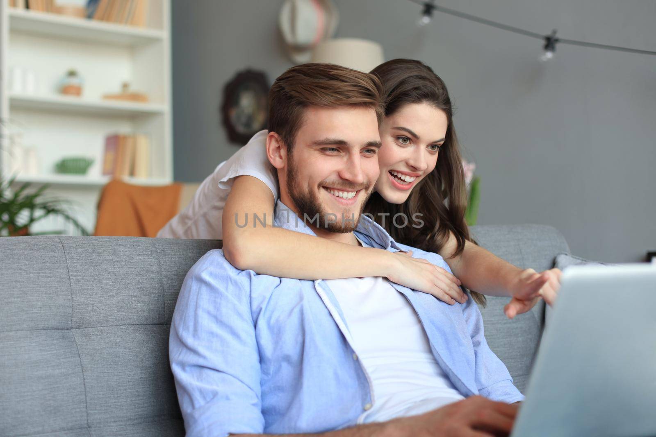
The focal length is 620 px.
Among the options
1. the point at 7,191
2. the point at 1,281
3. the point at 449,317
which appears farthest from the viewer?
the point at 7,191

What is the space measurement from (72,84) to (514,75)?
2633 mm

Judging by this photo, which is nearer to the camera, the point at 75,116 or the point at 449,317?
the point at 449,317

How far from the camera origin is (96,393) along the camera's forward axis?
3.62 ft

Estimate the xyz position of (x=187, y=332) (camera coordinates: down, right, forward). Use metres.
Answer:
(0.19, -0.24, 1.06)

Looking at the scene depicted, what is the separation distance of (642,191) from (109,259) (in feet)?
6.04

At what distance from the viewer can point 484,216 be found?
8.91 feet

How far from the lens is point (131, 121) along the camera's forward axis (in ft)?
13.9

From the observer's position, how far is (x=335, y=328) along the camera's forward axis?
112 cm

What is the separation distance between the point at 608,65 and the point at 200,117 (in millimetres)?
2701

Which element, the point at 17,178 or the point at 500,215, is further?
the point at 17,178

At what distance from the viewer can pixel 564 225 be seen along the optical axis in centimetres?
244

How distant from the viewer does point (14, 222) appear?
2154 mm

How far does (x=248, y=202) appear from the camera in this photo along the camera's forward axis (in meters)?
1.25

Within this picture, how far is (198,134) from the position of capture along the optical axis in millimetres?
4227

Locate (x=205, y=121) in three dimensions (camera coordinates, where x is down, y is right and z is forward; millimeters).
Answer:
(-649, -820, 4164)

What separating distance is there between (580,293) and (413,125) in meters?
0.88

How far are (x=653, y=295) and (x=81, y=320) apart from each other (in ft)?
3.03

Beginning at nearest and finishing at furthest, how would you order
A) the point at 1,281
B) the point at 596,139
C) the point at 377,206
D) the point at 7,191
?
1. the point at 1,281
2. the point at 377,206
3. the point at 596,139
4. the point at 7,191

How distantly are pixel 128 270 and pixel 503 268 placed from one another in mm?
761

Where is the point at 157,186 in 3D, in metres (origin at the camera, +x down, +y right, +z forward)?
(-0.15, -0.79, 2.90)

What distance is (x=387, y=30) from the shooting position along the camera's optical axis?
3082mm
